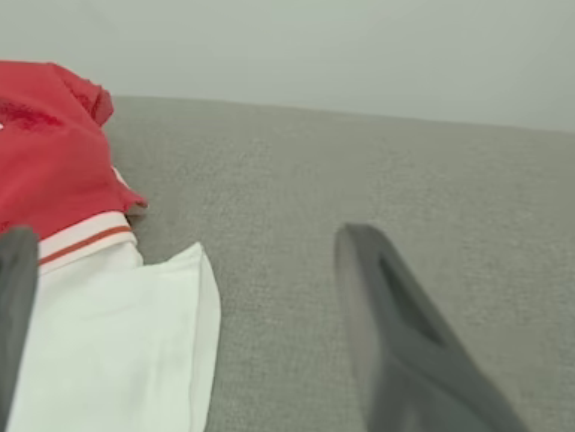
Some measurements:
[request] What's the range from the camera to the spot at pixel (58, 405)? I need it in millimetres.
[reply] roughly 258 millimetres
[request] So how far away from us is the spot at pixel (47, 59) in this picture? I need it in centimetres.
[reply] roughly 69.9 centimetres
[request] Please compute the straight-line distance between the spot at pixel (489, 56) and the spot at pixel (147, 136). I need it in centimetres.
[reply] roughly 33.3 centimetres
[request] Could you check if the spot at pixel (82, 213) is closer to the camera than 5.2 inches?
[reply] nope
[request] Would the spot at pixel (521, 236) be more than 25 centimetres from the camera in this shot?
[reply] yep
